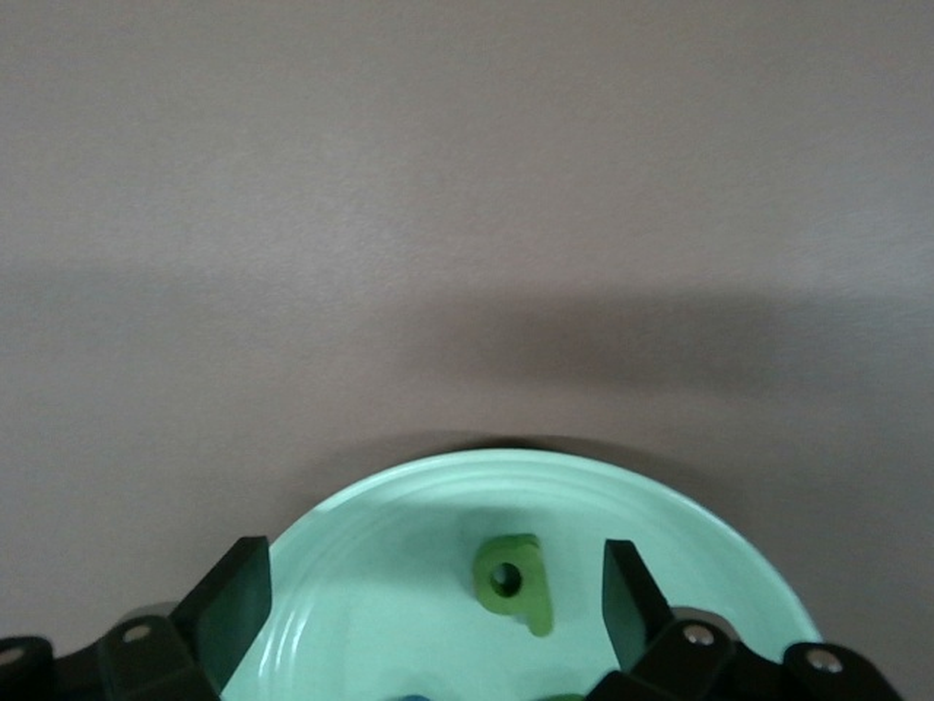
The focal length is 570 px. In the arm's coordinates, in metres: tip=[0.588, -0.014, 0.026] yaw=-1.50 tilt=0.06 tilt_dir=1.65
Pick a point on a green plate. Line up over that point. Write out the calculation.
Green plate: at (377, 617)
Going straight down, the gripper lands at: (446, 534)
Error right in the picture: about -0.025 m
Error up in the picture: about -0.030 m
Picture right, in the arm's axes = (cos(yaw), sin(yaw)) = (cos(-1.50), sin(-1.50)) = (0.071, -0.997)
Picture up, in the arm's axes = (-sin(yaw), cos(yaw)) = (0.997, 0.071)
Move = error right * picture right + error up * picture up = -0.025 * (0.071, -0.997) + (-0.030) * (0.997, 0.071) = (-0.032, 0.023) m
Target = tip + move = (0.588, -0.014) + (-0.032, 0.023) = (0.556, 0.009) m
Length of the move = sqrt((-0.032)^2 + 0.023^2) = 0.039 m
Lined up before moving (within 0.02 m)? 0.039 >= 0.02, so no
